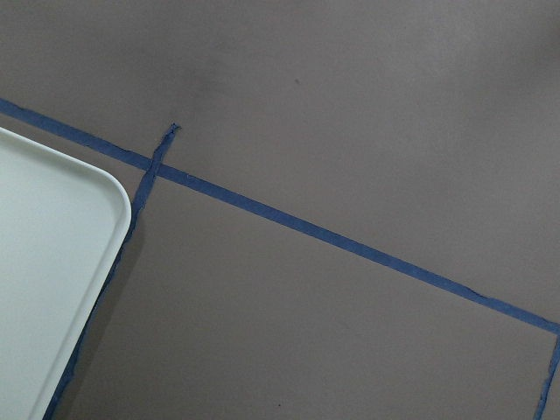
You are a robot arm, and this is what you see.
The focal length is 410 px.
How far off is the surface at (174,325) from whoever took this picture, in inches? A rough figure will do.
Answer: 12 in.
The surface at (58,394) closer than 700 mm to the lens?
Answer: Yes.
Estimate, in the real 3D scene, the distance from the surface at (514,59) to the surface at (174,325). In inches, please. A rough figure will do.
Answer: 15 in.
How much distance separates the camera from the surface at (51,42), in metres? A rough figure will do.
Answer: 0.30 m.
